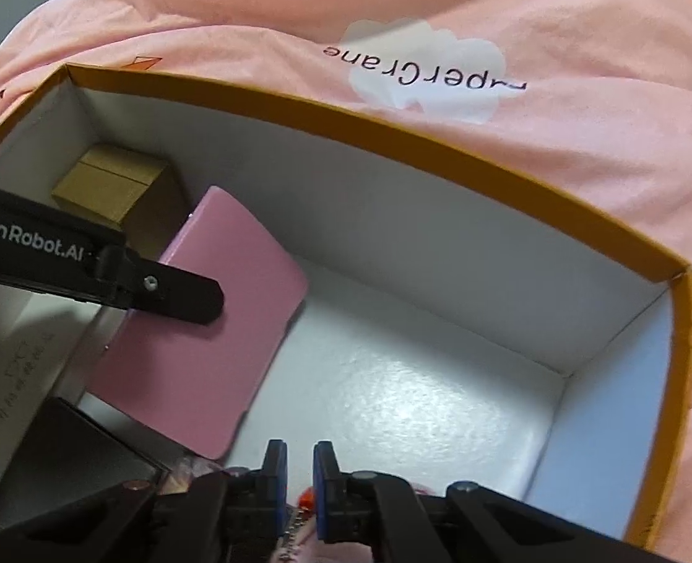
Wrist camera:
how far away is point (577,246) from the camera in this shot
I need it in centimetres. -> 15.1 centimetres
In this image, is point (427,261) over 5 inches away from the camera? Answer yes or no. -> Yes
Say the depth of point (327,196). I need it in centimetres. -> 19.8 centimetres
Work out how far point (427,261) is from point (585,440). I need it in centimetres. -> 10.3 centimetres
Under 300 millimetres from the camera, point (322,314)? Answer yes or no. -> Yes
